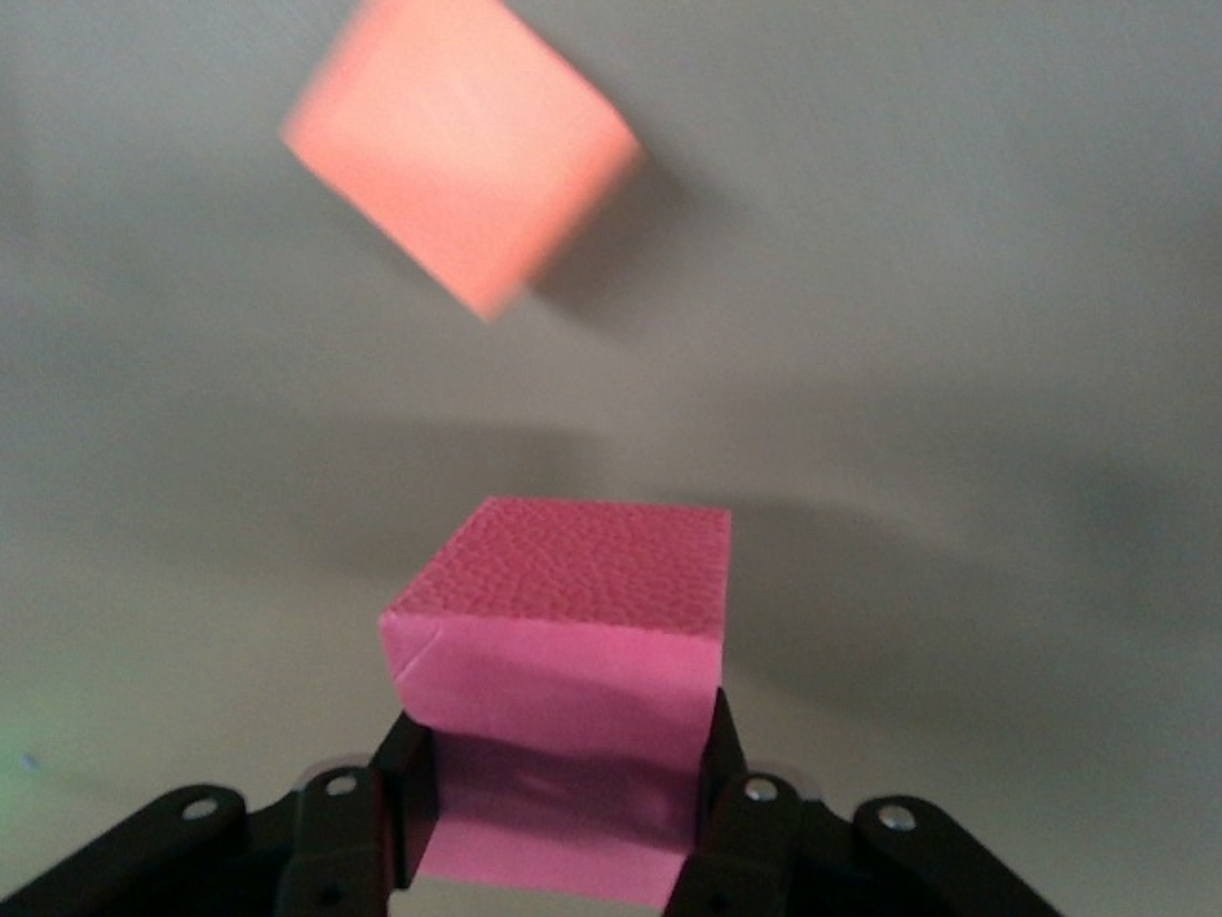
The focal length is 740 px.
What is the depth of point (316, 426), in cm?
26.9
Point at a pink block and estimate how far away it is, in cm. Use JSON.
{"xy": [554, 640], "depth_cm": 12.2}
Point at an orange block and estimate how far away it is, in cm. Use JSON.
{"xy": [440, 119], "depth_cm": 17.5}
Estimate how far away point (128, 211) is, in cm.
24.6
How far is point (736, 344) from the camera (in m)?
0.248
